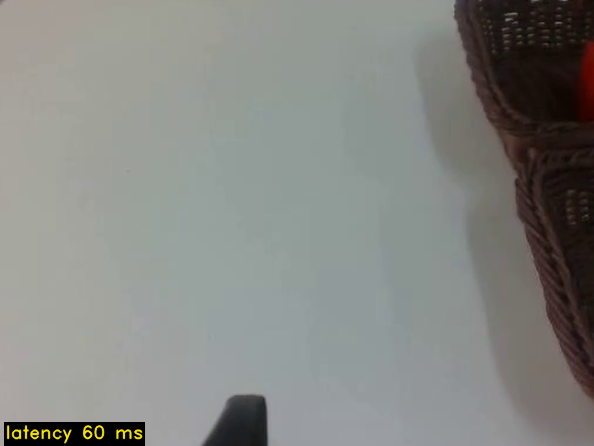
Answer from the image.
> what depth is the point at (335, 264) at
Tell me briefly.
Looks like 19.8 in.
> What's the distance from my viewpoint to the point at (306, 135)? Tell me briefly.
About 23.4 in.
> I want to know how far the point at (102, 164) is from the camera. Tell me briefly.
22.8 in, roughly.
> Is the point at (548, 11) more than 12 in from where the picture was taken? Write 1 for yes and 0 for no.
1
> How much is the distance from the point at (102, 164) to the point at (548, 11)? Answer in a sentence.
That's roughly 15.2 in.
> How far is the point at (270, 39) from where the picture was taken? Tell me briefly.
About 27.0 in.
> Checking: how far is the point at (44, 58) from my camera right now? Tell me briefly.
26.7 in, roughly.
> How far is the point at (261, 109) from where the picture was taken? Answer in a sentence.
Its depth is about 24.3 in.
